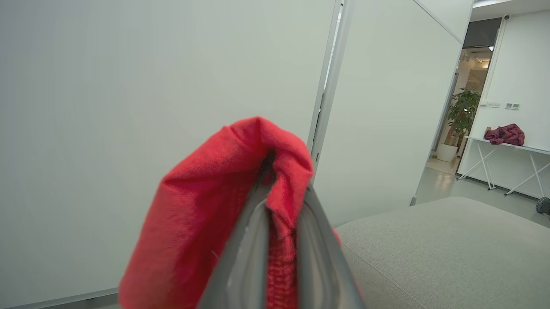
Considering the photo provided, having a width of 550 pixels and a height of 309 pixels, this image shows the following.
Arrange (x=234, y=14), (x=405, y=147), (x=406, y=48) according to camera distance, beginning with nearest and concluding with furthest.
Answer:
(x=234, y=14), (x=406, y=48), (x=405, y=147)

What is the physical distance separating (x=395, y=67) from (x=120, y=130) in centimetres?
109.0

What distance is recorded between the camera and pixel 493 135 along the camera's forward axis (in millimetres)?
2985

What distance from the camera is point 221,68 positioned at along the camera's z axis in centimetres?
58.4

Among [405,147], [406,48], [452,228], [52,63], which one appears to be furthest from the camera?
[405,147]

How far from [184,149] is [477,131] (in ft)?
14.908

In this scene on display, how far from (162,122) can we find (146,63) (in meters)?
0.149

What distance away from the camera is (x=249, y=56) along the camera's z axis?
0.608 meters

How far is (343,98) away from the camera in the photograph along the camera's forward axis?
0.847 meters

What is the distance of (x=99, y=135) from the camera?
504 mm

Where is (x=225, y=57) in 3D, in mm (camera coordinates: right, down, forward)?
(-141, -298, 577)

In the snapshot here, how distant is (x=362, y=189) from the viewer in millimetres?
1097

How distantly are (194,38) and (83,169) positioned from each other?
441 mm

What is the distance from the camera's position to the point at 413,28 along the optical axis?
2.989 feet

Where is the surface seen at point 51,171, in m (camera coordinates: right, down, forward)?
(-0.547, 0.020, 0.479)

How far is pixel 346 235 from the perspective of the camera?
0.631 m

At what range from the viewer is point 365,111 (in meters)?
0.933

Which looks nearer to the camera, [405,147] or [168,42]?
[168,42]

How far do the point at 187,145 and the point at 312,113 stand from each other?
1.514 feet

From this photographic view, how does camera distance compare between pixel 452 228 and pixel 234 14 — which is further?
pixel 452 228

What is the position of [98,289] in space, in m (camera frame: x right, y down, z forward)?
(-0.538, 0.382, 0.597)

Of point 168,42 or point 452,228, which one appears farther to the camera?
point 452,228

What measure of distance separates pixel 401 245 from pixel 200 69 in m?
0.739
